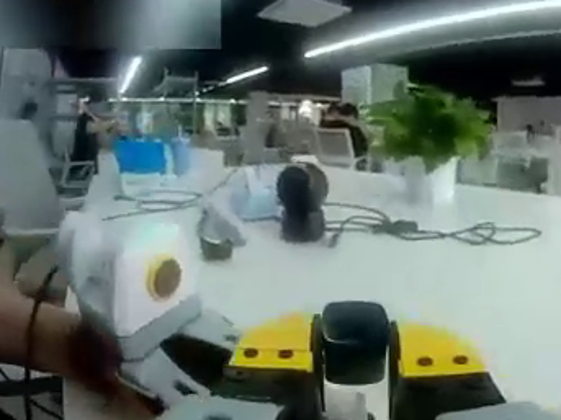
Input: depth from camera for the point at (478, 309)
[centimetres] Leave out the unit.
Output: 33.2
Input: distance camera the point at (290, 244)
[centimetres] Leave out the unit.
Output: 60.3
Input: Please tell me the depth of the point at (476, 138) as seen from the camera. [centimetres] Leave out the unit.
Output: 72.5
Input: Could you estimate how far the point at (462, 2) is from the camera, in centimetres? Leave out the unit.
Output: 289.9
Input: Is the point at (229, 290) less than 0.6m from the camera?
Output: yep
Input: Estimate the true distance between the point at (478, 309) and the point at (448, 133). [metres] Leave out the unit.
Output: 0.536
